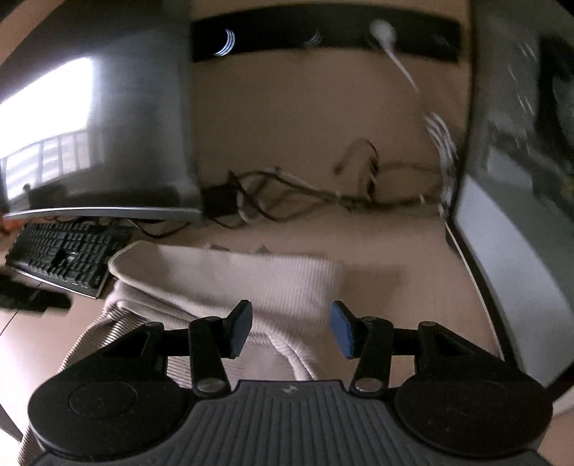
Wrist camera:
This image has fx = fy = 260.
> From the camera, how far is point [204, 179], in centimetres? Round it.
50 centimetres
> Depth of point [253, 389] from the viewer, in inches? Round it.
2 inches
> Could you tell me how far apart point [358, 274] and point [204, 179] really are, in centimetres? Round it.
34 centimetres
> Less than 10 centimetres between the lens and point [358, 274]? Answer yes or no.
No
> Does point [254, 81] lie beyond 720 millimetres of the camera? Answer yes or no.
No
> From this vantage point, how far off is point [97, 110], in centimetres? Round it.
26 centimetres
